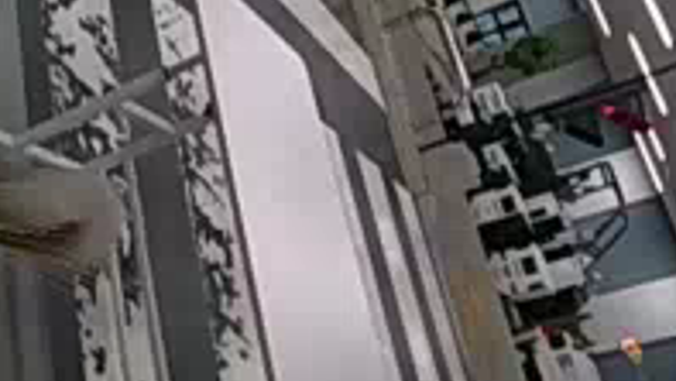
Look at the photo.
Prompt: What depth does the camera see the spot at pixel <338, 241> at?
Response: Depth: 169 cm.

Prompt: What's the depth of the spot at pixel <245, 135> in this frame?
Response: The spot at pixel <245, 135> sits about 138 cm away.

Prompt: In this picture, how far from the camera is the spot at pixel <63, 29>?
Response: I'd say 226 cm.

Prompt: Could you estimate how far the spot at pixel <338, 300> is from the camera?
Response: Around 156 cm.

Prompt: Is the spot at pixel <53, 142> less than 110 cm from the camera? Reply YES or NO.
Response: NO.

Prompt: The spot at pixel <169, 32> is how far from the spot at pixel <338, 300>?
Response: ~185 cm

